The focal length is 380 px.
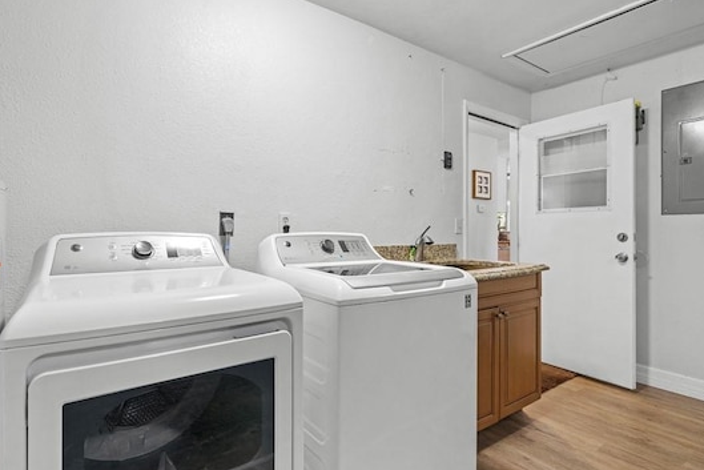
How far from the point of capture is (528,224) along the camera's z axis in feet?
11.2

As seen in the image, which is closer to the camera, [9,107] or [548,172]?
[9,107]

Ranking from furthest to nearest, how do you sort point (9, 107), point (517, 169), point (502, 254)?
point (502, 254) → point (517, 169) → point (9, 107)

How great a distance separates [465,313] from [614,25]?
7.04ft

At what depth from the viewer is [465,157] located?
2.89 m

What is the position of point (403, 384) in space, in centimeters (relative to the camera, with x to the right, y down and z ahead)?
(17, 50, 131)

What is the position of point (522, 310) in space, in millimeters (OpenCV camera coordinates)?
(984, 438, 2293)

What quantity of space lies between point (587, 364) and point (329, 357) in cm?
266

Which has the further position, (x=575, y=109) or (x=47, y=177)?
(x=575, y=109)

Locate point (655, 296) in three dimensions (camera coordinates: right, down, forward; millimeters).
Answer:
(2220, 446, 2954)

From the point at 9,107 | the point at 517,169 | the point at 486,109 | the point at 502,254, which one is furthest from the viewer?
the point at 502,254

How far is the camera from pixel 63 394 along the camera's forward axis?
0.71m

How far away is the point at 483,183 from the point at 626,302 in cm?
165

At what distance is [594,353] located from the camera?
117 inches

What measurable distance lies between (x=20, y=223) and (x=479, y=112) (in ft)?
9.56

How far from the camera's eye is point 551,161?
3.31 meters

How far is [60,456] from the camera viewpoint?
0.73 m

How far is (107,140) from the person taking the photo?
146cm

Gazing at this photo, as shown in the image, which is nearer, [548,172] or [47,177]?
[47,177]

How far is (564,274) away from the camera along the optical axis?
3166 mm

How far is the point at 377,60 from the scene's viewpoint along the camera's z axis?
2.35 m

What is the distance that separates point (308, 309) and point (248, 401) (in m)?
0.37

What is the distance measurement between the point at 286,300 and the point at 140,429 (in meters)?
0.45
